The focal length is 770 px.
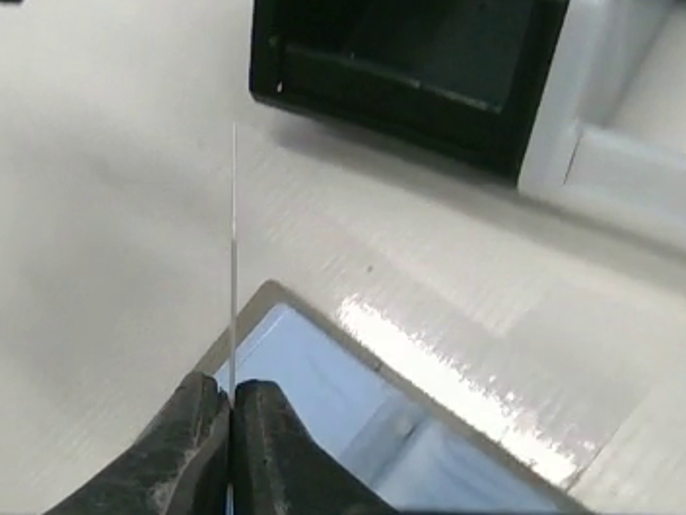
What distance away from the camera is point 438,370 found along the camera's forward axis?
283 millimetres

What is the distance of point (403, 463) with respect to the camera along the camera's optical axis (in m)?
0.263

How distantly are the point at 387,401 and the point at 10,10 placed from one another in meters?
0.329

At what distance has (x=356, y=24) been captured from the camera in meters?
0.354

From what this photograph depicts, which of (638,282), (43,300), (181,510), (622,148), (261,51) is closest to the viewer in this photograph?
(181,510)

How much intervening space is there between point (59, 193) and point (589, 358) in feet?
0.823

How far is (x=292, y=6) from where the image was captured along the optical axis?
30.9 cm

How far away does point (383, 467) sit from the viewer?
0.263 m

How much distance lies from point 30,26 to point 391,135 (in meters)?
0.248

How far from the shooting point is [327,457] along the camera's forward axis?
98 millimetres

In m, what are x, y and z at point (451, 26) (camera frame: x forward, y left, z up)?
(0.345, -0.046, 0.100)

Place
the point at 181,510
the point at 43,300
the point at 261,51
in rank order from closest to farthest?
the point at 181,510 → the point at 261,51 → the point at 43,300

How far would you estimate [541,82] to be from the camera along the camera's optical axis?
10.15 inches

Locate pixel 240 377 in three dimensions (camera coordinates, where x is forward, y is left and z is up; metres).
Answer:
(0.290, 0.040, -0.047)

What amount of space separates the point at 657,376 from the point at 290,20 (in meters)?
0.191

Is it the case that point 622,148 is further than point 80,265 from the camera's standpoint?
No

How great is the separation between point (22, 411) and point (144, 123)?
0.149 m

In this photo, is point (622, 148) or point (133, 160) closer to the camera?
point (622, 148)

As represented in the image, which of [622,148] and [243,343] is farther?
[243,343]

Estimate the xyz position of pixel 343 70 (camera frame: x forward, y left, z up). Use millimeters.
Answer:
(297, 1, 71)

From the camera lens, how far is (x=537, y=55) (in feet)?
0.839

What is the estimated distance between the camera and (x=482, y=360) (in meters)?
0.281

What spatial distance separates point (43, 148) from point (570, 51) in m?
0.258
